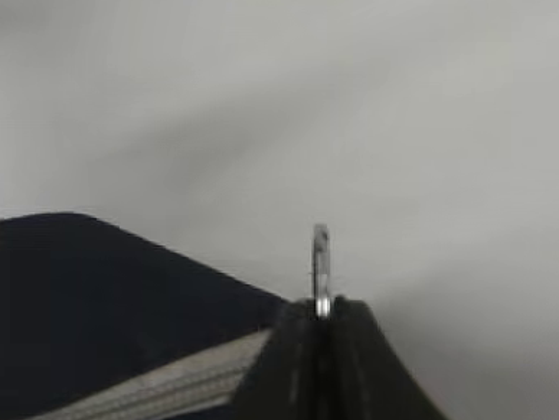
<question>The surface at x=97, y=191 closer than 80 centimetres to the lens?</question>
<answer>Yep.</answer>
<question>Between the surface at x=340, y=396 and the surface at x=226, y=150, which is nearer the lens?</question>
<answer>surface at x=340, y=396</answer>
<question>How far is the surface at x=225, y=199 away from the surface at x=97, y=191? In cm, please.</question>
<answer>7.5</answer>
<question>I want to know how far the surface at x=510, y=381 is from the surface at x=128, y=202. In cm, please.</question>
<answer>21.7</answer>
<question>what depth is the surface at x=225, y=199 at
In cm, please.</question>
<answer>37.9</answer>
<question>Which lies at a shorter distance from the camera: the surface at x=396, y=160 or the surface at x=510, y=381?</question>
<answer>surface at x=510, y=381</answer>
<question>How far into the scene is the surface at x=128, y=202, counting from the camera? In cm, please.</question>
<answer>39.2</answer>
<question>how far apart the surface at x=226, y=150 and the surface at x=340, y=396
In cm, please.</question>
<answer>31.1</answer>
